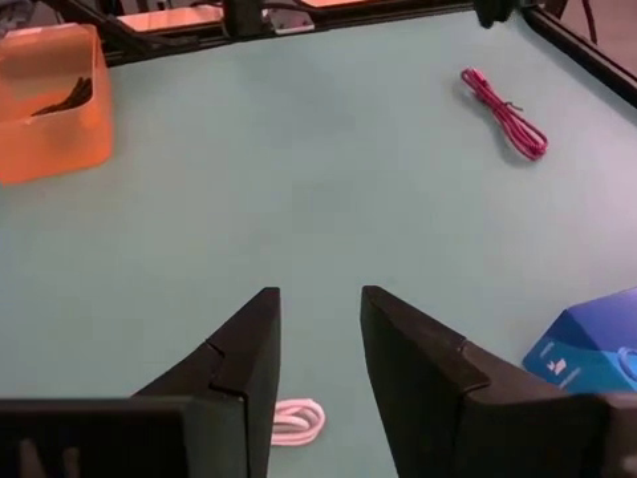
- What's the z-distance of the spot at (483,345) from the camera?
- 0.283 meters.
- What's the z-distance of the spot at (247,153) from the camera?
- 0.410 meters.
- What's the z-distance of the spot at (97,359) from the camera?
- 0.278 meters.
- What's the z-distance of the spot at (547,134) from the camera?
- 0.420 meters.
